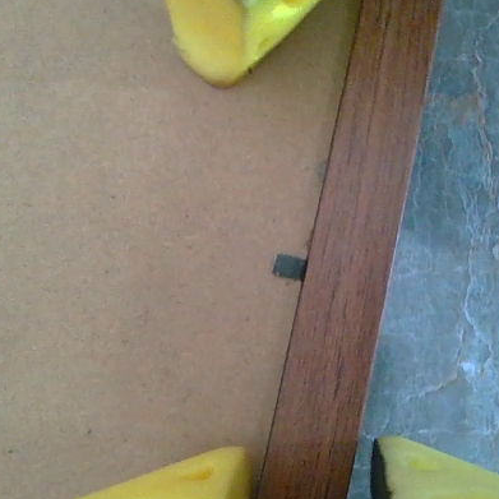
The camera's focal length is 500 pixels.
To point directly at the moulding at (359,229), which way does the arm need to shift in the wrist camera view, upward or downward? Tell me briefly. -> Up, in the image.
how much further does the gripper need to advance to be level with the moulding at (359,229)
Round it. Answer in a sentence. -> It's 0.04m.
